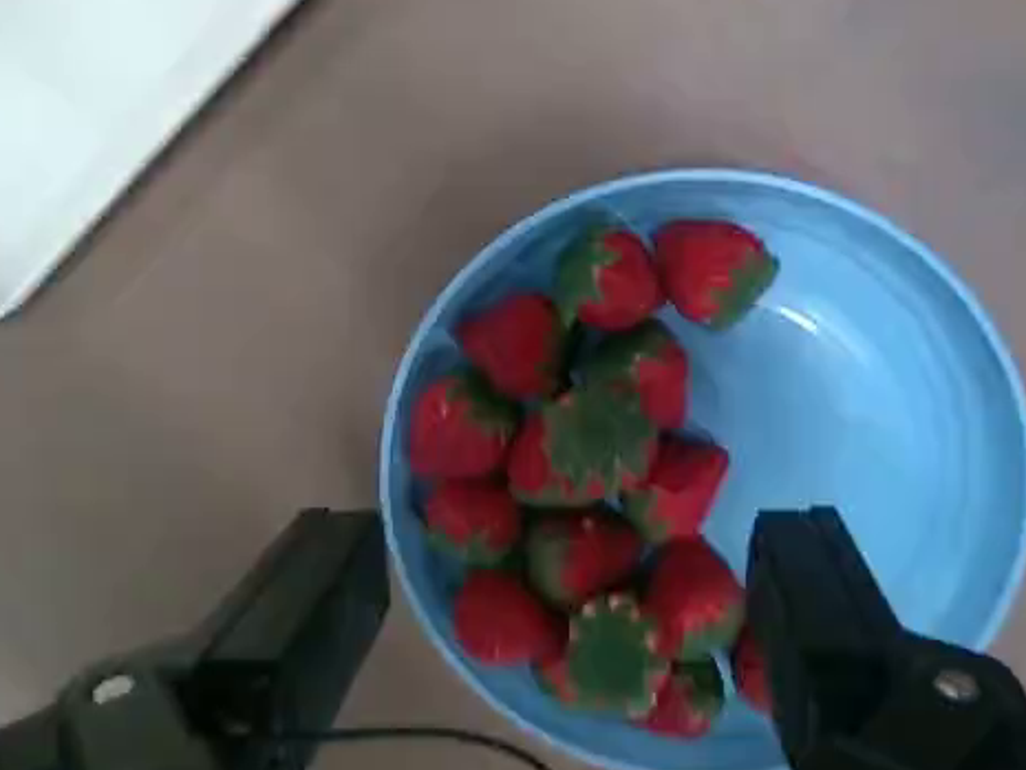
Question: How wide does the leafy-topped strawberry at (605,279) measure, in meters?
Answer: 0.028

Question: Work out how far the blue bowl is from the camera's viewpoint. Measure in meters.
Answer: 0.271

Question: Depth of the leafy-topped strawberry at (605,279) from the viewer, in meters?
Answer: 0.238

